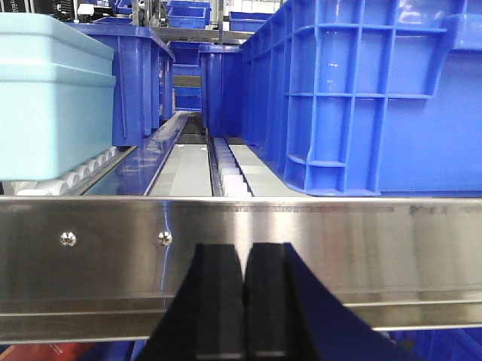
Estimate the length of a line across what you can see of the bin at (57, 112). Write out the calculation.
Actual span ≈ 13.4 cm
Endpoints: (57, 20), (57, 177)
Span in pixels = 177 - 20 = 157 px
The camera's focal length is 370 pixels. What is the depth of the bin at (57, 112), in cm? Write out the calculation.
Distance = focal length · actual span / span in pixels = 370 · 13.4 / 157 = 31.6 cm
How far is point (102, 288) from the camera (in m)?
0.232
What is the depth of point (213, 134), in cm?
73.1
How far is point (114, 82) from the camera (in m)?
0.509
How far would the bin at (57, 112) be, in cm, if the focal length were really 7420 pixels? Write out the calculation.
Distance = focal length · actual span / span in pixels = 7420 · 13.4 / 157 = 633.3 cm
